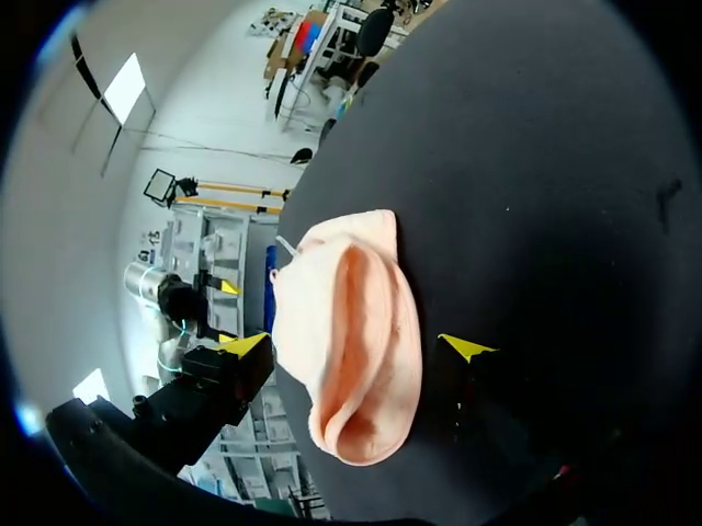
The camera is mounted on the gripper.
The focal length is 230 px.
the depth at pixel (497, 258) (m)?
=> 0.085 m
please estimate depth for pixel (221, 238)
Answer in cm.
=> 186.1 cm
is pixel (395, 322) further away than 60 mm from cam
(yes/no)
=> yes
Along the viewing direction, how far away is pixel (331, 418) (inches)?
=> 5.1 in
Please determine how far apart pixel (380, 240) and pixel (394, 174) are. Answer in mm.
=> 51 mm
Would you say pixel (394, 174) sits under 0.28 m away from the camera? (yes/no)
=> yes
